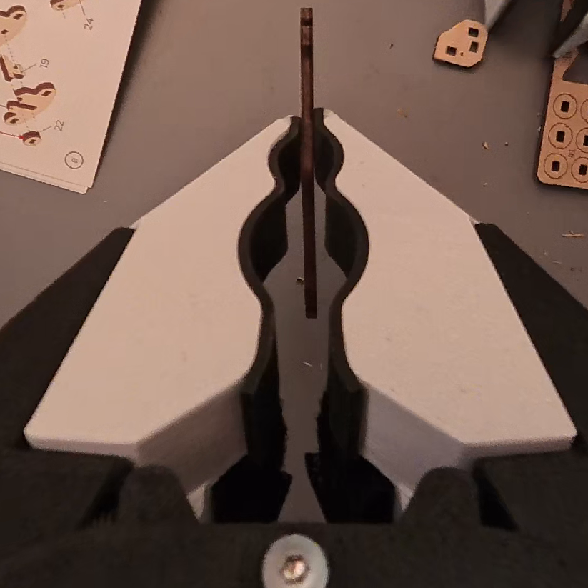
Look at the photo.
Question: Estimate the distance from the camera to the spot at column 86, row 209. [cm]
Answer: Approximately 21.5 cm.

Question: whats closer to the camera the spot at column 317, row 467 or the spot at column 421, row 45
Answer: I'd say the spot at column 421, row 45.

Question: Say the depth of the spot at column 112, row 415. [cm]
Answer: 7.2 cm or so.

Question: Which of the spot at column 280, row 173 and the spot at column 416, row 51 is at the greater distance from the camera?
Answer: It would be the spot at column 416, row 51.

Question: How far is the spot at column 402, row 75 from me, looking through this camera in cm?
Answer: 21.2 cm.

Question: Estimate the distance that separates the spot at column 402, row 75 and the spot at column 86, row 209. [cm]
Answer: Approximately 13.1 cm.

